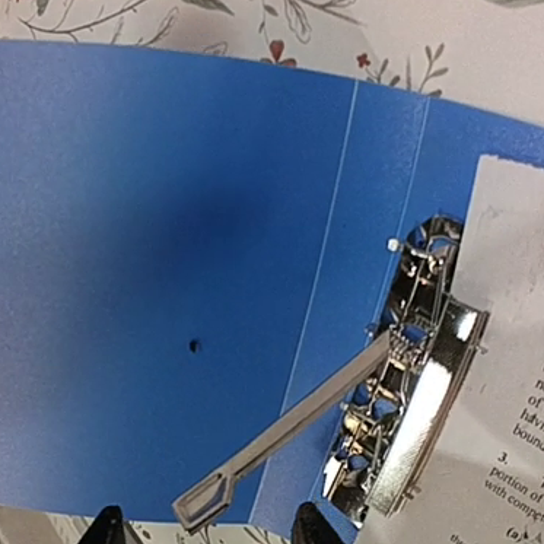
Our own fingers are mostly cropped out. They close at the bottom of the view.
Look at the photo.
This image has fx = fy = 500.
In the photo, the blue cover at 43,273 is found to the left of the gripper.
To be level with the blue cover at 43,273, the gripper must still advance 5 cm.
